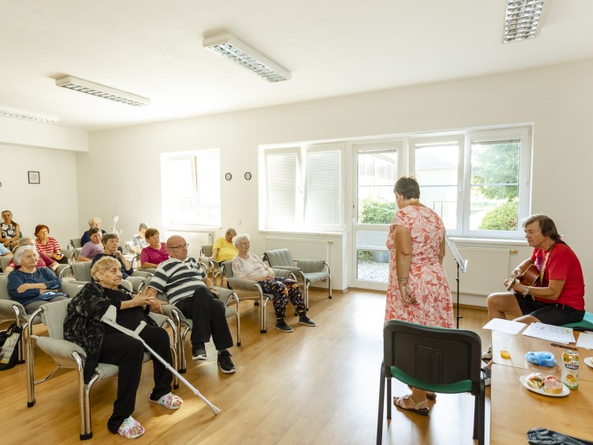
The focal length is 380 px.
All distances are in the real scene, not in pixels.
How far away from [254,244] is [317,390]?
12.7ft

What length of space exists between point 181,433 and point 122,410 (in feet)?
1.33

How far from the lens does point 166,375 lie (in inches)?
107

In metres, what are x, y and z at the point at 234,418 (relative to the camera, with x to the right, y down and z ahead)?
(-0.42, 1.32, 2.54)

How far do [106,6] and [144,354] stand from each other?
8.85ft

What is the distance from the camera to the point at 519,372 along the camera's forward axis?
176 cm

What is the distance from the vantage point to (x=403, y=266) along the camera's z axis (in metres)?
2.48

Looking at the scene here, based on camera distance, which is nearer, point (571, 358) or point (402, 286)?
point (571, 358)

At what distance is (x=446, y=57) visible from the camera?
412 centimetres

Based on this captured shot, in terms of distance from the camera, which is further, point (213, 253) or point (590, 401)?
point (213, 253)

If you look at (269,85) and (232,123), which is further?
(232,123)

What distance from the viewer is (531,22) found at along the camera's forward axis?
3241mm

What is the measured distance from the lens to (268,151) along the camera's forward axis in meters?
6.55

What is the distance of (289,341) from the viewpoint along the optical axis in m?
3.91

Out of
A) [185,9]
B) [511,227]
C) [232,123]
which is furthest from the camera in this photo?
[232,123]

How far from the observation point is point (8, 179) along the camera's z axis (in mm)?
7442

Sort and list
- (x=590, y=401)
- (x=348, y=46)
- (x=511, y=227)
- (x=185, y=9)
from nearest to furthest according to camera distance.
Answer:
(x=590, y=401)
(x=185, y=9)
(x=348, y=46)
(x=511, y=227)

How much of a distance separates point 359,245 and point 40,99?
17.6 feet

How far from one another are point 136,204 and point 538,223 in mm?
7171

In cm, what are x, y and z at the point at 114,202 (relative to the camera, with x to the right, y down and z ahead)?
(-394, -43, 812)

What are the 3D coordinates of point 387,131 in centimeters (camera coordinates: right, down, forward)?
(129, -129, 533)

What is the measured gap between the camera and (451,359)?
1.88 metres

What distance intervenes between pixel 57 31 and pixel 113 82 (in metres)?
1.50
